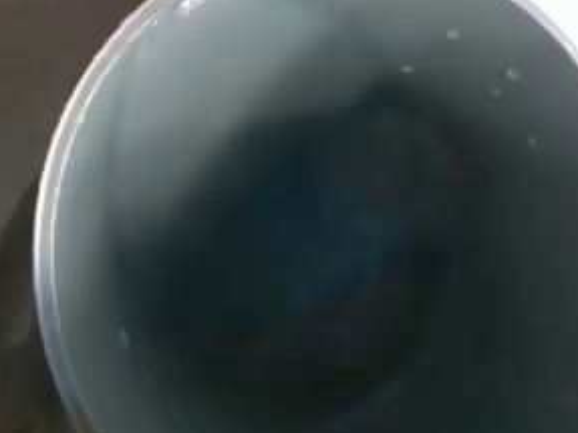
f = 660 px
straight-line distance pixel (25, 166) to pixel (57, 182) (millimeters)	252
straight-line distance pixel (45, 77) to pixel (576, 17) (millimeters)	363
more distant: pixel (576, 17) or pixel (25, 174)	pixel (576, 17)
